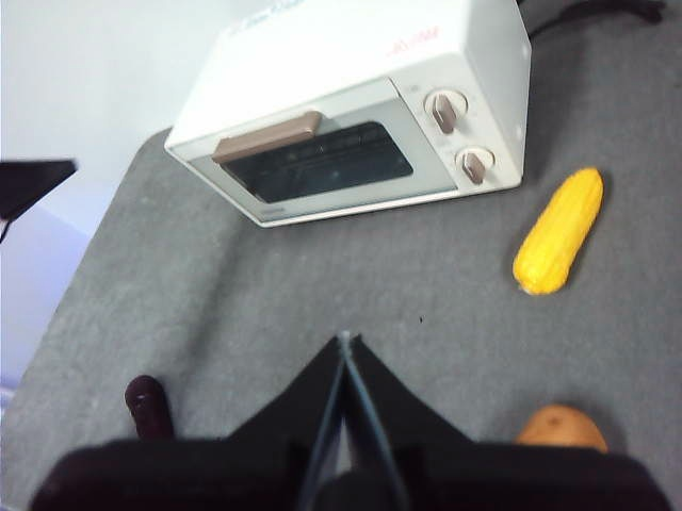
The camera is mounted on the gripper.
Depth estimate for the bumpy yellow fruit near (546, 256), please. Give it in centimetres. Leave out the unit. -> 41.8
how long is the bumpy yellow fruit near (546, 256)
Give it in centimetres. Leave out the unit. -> 13.2
